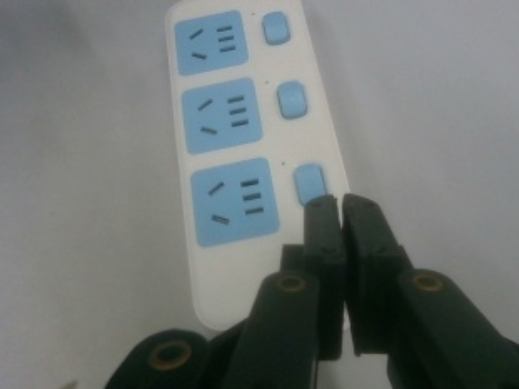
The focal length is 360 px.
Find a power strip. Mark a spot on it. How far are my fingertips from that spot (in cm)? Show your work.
Where the fingertips would meet: pixel (335, 221), depth ≈ 11.2 cm
Power strip: pixel (261, 162), depth ≈ 15.6 cm
Ahead = object depth - fingertip depth = 15.6 - 11.2 = 4.4 cm
Right of the fingertips ≈ -2.8 cm
Down from the fingertips ≈ -2.3 cm
Total distance = √(ahead² + right² + down²) = √(4.4² + (-2.8)² + (-2.3)²) = 5.7 cm
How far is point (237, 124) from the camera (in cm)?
16.4
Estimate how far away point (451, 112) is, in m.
0.192
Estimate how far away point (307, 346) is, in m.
0.055
